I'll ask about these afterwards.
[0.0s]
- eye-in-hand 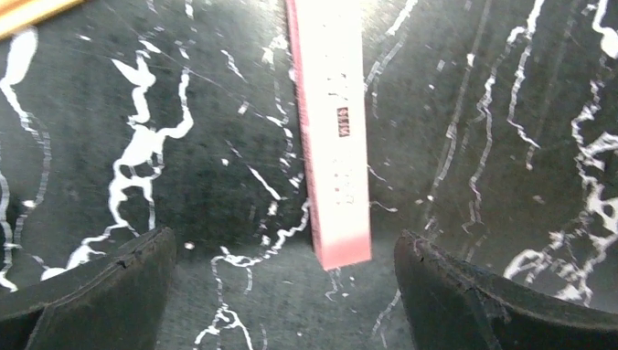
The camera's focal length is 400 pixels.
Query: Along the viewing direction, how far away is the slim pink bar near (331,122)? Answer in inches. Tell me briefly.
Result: It's roughly 5.5 inches from the lens.
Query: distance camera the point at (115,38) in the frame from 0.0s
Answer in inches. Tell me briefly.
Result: It's about 5.2 inches away.
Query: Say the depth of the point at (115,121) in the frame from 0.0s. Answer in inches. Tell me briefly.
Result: It's 5.5 inches away.
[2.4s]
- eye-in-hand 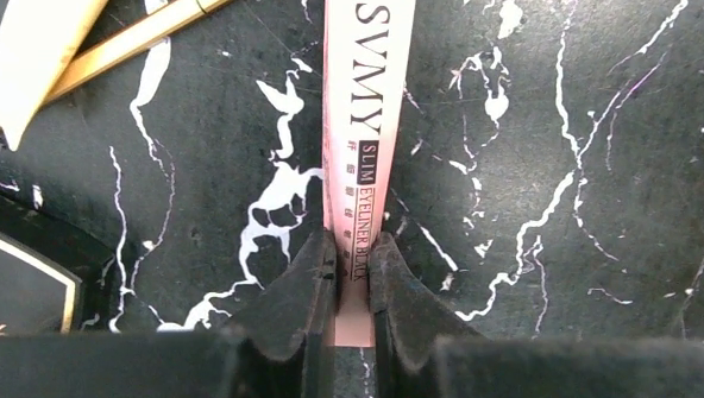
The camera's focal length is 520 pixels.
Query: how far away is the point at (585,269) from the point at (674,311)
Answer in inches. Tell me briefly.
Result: Somewhere around 1.2 inches.
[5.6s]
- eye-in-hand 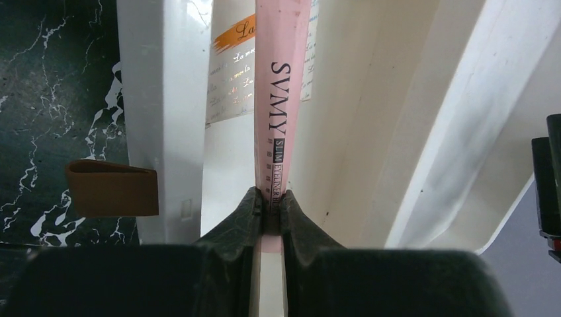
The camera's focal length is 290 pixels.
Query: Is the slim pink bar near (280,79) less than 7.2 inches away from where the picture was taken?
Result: yes
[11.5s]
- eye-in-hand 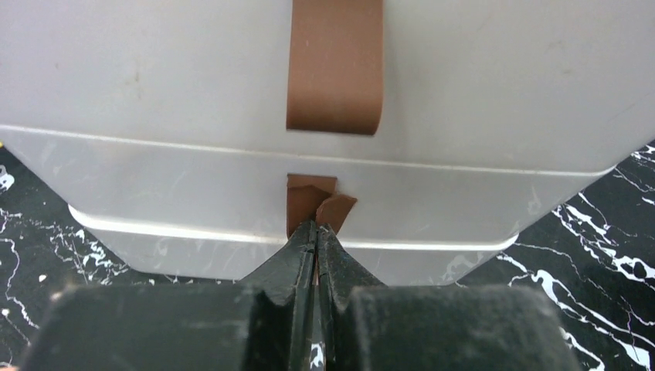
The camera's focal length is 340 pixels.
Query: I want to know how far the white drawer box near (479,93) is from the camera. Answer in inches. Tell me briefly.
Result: Maybe 4.3 inches.
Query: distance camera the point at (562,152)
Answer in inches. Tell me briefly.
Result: 5.2 inches, roughly.
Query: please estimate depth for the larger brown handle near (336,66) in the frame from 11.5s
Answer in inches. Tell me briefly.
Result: Estimated at 3.4 inches.
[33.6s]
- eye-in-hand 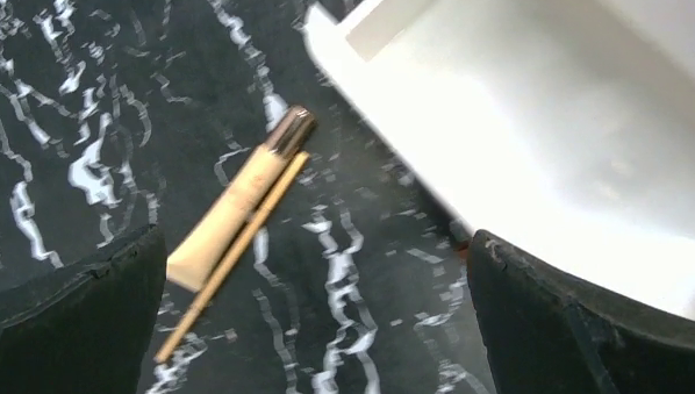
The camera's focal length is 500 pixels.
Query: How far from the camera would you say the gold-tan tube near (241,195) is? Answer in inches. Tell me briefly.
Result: Around 11.0 inches.
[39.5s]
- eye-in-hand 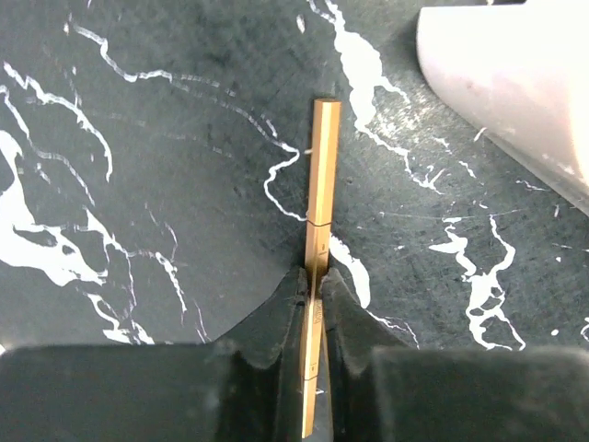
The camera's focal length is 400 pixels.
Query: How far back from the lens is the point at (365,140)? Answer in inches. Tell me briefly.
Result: 4.9 inches, roughly.
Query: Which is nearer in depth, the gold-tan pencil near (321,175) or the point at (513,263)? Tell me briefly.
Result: Should be the gold-tan pencil near (321,175).
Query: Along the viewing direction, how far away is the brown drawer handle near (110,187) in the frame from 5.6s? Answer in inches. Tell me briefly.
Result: Close to 4.2 inches.
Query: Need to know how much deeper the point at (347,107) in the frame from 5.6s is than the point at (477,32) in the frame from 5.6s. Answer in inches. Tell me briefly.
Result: Just about 3.3 inches.
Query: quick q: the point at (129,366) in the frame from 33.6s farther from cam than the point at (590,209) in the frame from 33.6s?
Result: no
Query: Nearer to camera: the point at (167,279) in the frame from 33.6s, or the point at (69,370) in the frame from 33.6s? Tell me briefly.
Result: The point at (69,370) in the frame from 33.6s.
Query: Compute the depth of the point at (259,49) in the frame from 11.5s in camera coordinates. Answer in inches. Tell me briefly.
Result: 3.8 inches or so.
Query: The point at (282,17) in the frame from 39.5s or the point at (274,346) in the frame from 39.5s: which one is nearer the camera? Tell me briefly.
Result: Looks like the point at (274,346) in the frame from 39.5s.
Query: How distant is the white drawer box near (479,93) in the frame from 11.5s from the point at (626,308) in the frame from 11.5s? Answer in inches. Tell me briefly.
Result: 11.2 inches or so.
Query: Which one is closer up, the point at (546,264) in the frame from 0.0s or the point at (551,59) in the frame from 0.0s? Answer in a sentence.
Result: The closer one is the point at (551,59) in the frame from 0.0s.
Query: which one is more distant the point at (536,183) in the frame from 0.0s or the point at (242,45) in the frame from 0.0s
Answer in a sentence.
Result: The point at (536,183) in the frame from 0.0s, it's more distant.
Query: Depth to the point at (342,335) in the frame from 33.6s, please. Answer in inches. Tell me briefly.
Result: 11.5 inches from the camera.
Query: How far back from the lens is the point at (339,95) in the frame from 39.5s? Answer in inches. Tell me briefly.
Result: Somewhere near 4.7 inches.
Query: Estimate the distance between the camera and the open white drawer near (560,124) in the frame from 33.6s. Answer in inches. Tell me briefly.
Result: Maybe 10.9 inches.
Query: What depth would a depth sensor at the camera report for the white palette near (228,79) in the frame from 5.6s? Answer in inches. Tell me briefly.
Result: About 5.8 inches.
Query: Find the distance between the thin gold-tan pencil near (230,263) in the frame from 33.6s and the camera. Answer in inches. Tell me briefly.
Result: Looks like 11.6 inches.
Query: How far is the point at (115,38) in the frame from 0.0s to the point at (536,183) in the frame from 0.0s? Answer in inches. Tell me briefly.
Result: approx 7.3 inches
